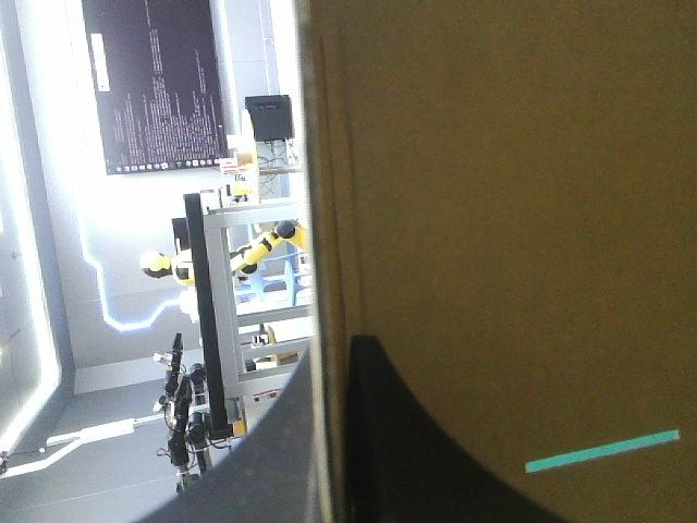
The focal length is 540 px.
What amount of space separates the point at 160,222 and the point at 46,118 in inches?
47.58

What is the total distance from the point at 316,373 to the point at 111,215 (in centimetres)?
486.5

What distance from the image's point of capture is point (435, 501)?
2.42 inches

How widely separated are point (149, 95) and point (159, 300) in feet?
5.687

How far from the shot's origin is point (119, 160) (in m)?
4.504

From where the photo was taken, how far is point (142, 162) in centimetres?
453.1

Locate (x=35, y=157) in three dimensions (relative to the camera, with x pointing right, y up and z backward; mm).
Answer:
(-2467, 619, -4351)

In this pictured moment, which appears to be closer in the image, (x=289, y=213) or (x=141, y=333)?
(x=289, y=213)

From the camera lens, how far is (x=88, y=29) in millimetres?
4352

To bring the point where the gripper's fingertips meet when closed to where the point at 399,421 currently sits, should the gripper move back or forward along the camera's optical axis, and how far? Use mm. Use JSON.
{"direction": "back", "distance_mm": 38}

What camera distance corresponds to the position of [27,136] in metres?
4.283

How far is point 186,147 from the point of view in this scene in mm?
4569

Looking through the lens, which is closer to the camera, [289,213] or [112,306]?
[289,213]

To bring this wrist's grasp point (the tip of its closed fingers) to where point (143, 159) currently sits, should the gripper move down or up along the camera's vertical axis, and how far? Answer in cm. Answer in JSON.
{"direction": "up", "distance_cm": 66.1}

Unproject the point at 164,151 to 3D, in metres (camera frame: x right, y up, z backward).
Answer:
(-1.505, 0.697, -4.547)

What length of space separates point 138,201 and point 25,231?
0.854m

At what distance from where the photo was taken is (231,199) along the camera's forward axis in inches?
140.71

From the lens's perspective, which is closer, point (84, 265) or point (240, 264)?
point (240, 264)

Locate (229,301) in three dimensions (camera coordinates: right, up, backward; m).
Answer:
(-0.313, -0.182, -1.471)

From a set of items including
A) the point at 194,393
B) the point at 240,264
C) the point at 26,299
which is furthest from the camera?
the point at 26,299

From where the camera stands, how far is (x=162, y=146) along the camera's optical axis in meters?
4.540

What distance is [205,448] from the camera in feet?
4.763

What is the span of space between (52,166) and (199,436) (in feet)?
12.387

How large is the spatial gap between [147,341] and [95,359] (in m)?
0.451

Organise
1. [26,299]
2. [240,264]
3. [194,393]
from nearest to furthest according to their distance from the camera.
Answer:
[194,393] < [240,264] < [26,299]

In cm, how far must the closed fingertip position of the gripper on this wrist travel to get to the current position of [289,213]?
158.0

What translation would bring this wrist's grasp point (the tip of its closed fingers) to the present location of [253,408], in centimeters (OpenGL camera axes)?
(-25.0, -44.4, -136.0)
